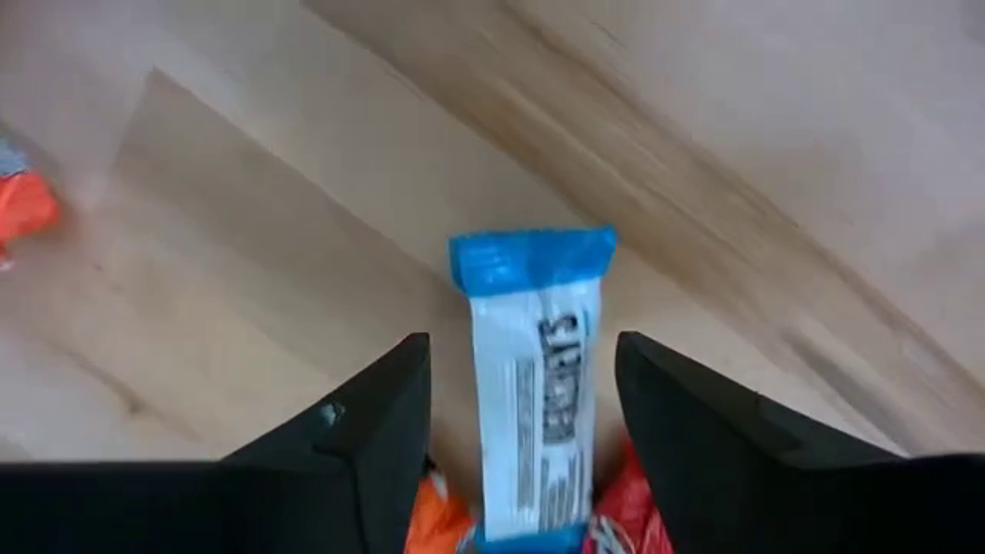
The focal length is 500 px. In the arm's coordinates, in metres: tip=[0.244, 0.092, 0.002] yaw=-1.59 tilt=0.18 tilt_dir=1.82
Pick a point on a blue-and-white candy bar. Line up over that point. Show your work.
Blue-and-white candy bar: pixel (534, 391)
Spot straight below the gripper: (538, 358)
Error right in the image: about 0.000 m
Error up in the image: about -0.002 m
Image right, in the arm's axes = (cos(yaw), sin(yaw)) = (cos(-1.59), sin(-1.59)) = (-0.019, -1.000)
Image up, in the arm's axes = (-sin(yaw), cos(yaw)) = (1.000, -0.019)
Move = error right * image right + error up * image up = 0.000 * (-0.019, -1.000) + (-0.002) * (1.000, -0.019) = (-0.002, 0.000) m
Goal = tip + move = (0.244, 0.092) + (-0.002, 0.000) = (0.242, 0.092) m
Length of the move = sqrt((-0.002)^2 + 0.000^2) = 0.002 m
Lined up before moving (within 0.02 m)? 0.002 < 0.02, so yes
